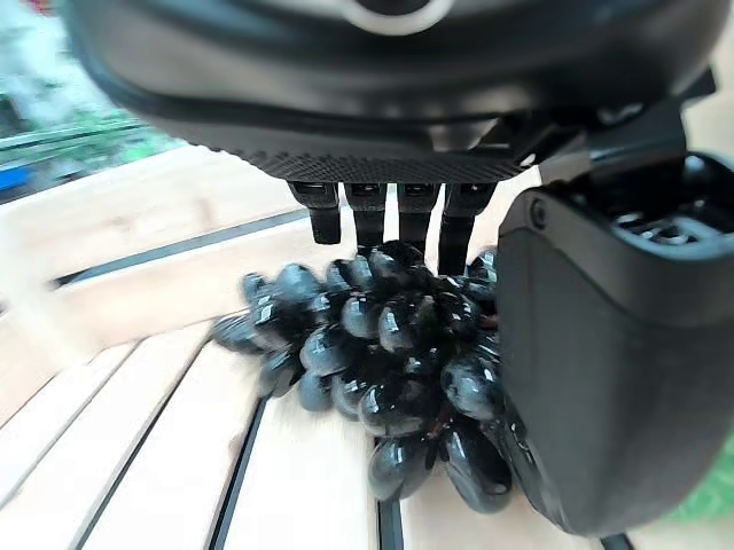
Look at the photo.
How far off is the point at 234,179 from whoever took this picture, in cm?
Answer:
I'd estimate 26.6 centimeters.
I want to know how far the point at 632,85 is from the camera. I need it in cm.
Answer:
4.7 centimeters, roughly.
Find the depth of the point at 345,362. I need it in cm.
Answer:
That's 13.5 centimeters.
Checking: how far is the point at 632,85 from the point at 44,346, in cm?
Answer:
My estimate is 37.9 centimeters.
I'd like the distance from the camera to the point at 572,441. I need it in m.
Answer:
That's 0.069 meters.
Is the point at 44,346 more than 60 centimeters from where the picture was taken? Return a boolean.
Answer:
False
